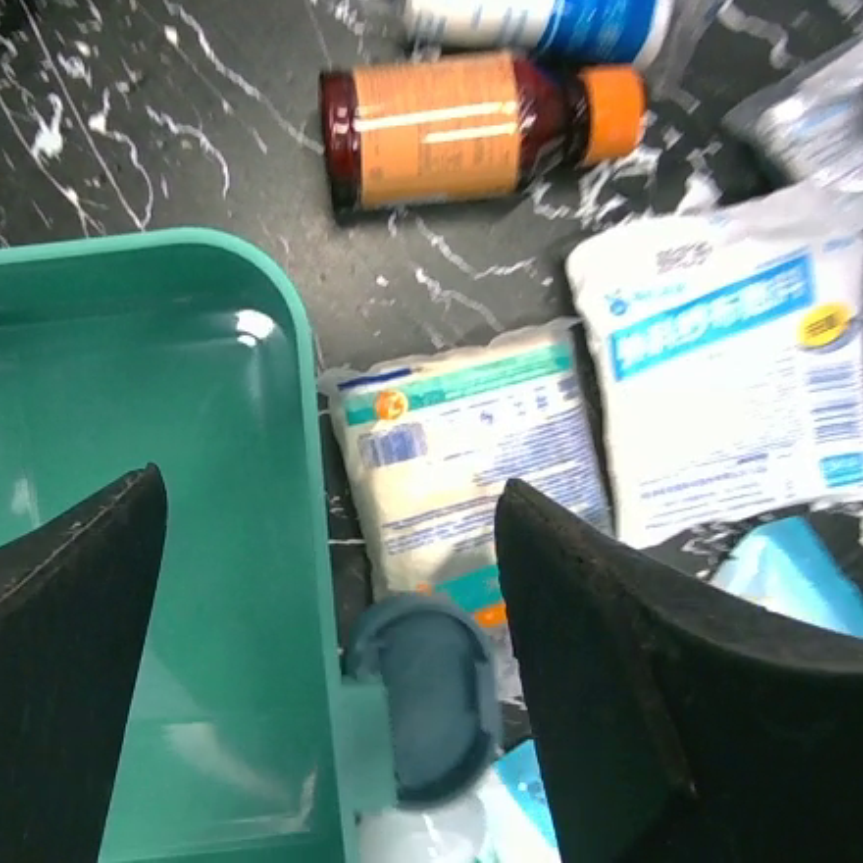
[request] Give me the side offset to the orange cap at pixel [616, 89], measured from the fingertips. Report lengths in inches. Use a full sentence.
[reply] The lateral shift required before the jaws line up with the orange cap at pixel [616, 89] is 3.4 inches to the right.
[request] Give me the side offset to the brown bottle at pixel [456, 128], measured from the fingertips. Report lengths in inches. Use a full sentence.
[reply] The lateral shift required before the jaws line up with the brown bottle at pixel [456, 128] is 1.4 inches to the right.
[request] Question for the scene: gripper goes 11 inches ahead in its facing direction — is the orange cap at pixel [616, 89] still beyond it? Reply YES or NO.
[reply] NO
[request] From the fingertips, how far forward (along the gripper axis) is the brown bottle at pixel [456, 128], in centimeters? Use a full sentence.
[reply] The along-axis distance from the fingertips to the brown bottle at pixel [456, 128] works out to 12.5 centimeters.
